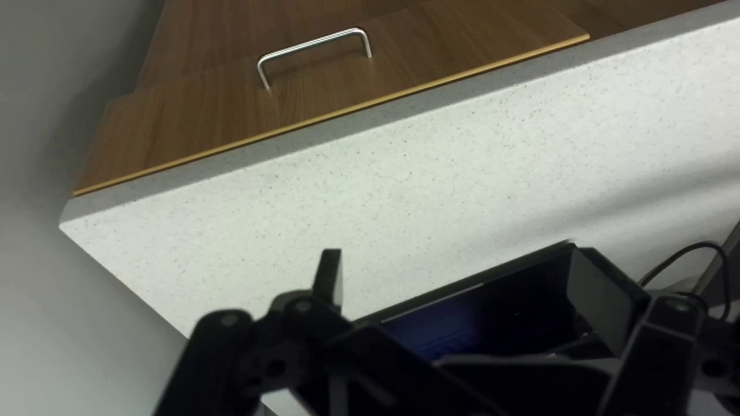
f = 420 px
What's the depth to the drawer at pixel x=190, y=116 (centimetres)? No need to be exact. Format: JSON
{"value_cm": 40}
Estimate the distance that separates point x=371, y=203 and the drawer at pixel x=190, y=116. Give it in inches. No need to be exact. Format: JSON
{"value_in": 7}
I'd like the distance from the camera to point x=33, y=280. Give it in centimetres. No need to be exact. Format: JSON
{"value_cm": 43}
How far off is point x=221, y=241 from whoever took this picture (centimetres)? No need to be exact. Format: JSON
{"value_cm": 38}
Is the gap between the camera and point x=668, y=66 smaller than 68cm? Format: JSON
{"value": true}
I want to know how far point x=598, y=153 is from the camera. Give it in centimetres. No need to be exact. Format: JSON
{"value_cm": 40}
